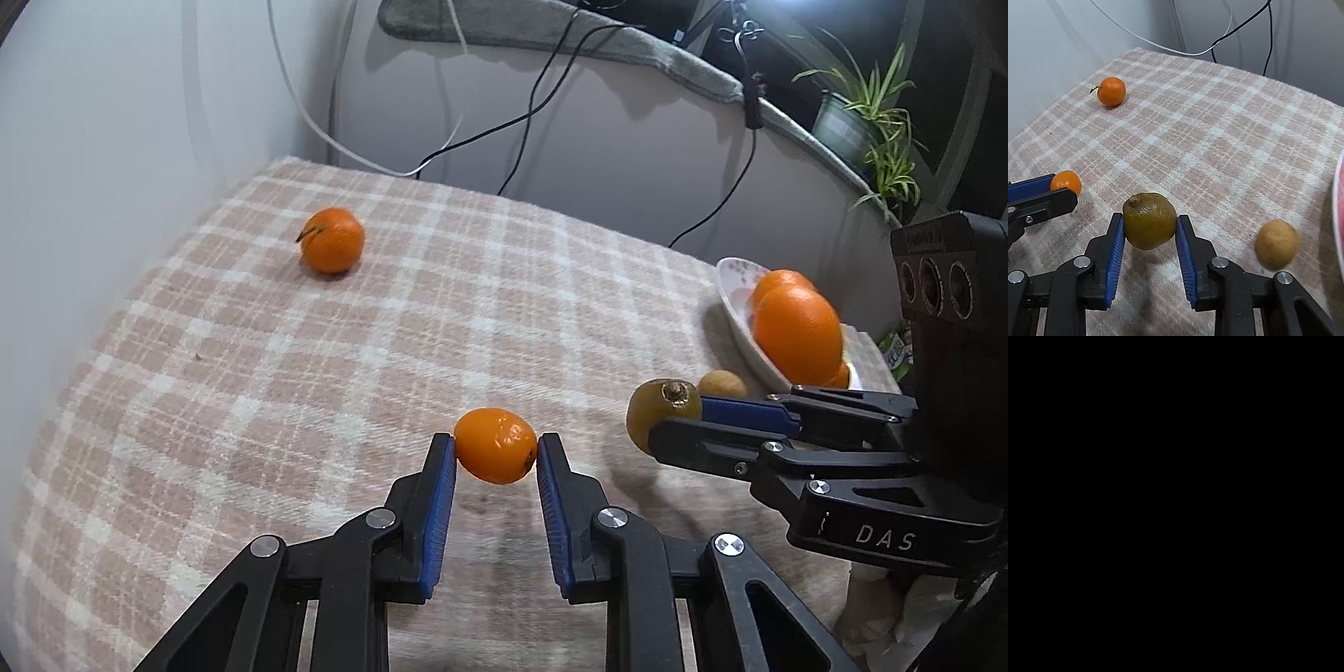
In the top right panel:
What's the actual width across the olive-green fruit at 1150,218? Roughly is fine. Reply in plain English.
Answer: My estimate is 28 millimeters.
